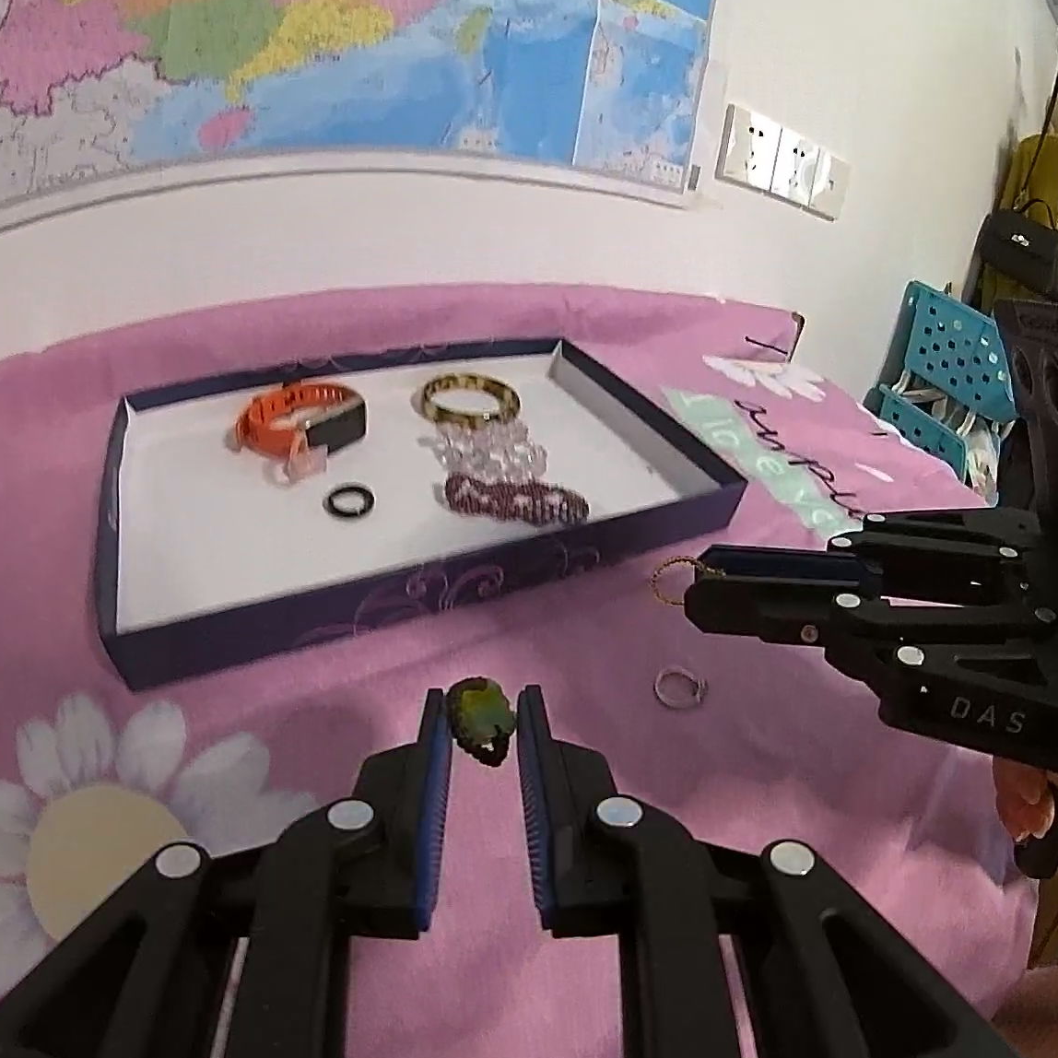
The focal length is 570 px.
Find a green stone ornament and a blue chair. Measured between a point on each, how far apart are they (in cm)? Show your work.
Green stone ornament: pixel (479, 715), depth ≈ 12.4 cm
Blue chair: pixel (934, 370), depth ≈ 72.2 cm
Offset across the image ≈ 88.8 cm
Depth offset = 72.2 - 12.4 = 59.8 cm
Distance = √(offset across the image² + depth offset²) = √(88.8² + 59.8²) = 107.1 cm
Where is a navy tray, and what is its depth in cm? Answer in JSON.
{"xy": [383, 611], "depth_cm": 20.6}
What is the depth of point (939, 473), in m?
0.399
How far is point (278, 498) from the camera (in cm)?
26.1
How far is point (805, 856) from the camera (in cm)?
6.4
